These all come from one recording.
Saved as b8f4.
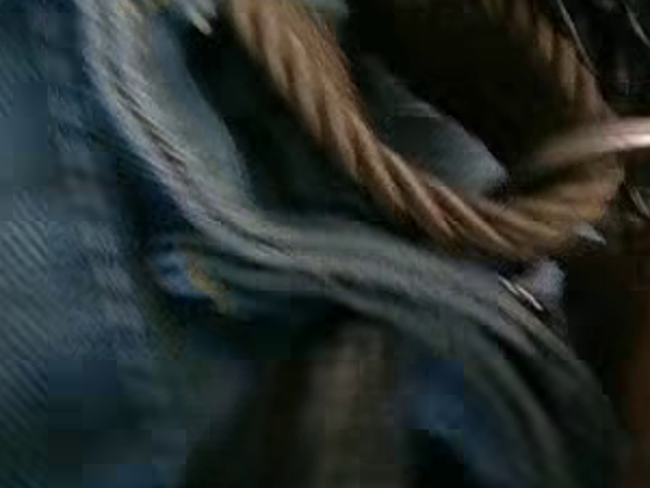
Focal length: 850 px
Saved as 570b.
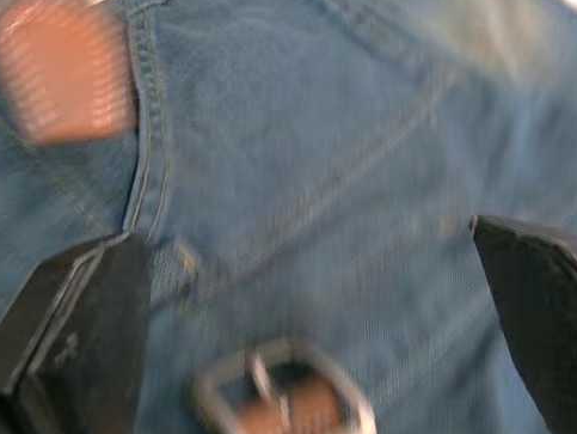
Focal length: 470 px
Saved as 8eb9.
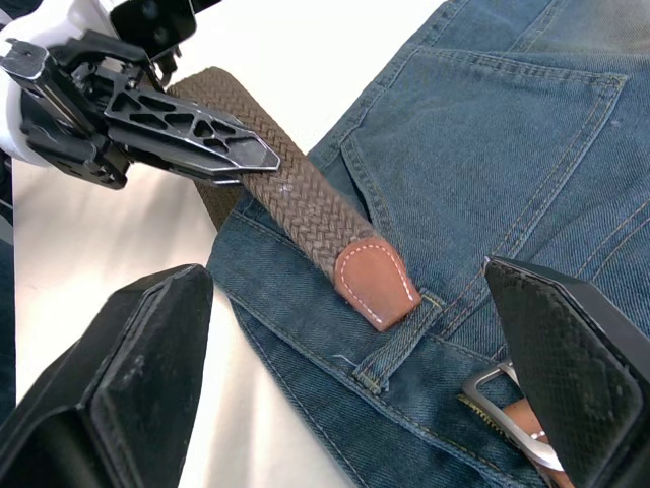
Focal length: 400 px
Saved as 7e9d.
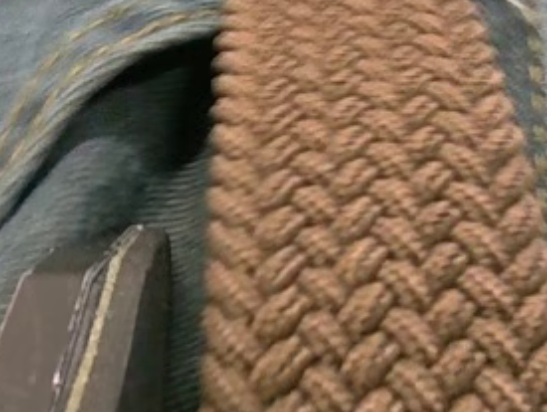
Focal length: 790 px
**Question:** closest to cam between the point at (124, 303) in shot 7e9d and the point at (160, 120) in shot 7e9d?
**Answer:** the point at (124, 303) in shot 7e9d

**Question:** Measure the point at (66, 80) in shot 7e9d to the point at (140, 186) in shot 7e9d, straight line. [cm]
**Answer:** 1.6 centimetres

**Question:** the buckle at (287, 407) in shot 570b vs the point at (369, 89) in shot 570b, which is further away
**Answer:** the point at (369, 89) in shot 570b

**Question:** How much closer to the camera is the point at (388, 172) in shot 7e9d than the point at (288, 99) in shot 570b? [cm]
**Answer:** 16.6 centimetres

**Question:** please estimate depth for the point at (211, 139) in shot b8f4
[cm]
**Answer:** 8.8 centimetres

